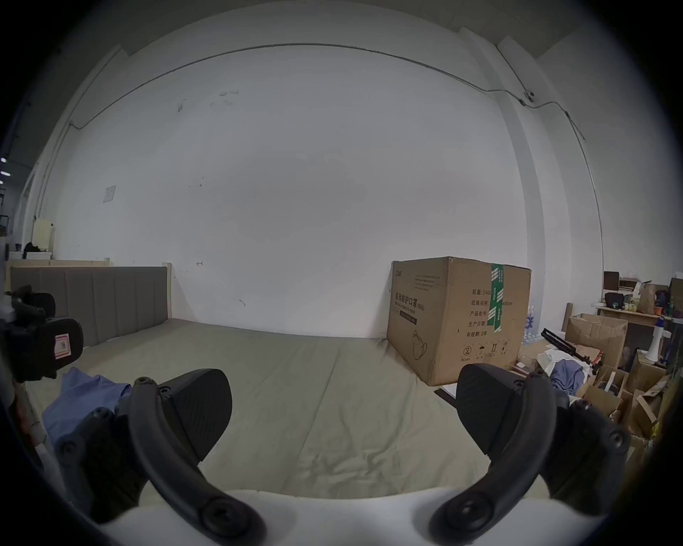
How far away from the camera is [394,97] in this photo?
1.223 meters

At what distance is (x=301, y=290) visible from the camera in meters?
1.189

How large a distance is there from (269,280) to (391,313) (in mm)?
768

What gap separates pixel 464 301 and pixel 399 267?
51.6cm

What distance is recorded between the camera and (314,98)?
3.812 ft

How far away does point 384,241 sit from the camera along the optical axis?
4.045 ft

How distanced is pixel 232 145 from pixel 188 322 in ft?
4.072

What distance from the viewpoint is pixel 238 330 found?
3.556ft

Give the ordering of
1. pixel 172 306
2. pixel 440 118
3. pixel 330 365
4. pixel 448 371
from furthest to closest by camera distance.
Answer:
pixel 440 118 → pixel 172 306 → pixel 330 365 → pixel 448 371

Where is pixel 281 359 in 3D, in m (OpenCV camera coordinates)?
(-0.258, 0.373, 0.806)

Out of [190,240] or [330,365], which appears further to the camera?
[190,240]

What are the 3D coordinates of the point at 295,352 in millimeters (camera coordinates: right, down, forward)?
(-215, 375, 895)

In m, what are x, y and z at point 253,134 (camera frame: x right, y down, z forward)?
(-0.622, -0.984, 1.122)

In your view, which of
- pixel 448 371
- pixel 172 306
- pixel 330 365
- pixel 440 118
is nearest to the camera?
pixel 448 371

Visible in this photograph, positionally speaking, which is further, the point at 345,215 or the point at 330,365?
the point at 345,215

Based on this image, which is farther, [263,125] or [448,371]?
[263,125]

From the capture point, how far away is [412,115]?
1.234 meters

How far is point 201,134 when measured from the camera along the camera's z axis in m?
1.068

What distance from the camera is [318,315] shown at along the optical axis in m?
1.202

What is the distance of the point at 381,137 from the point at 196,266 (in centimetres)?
154.4

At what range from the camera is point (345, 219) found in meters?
1.206

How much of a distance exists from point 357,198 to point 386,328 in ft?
2.762

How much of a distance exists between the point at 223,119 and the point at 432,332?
1921mm
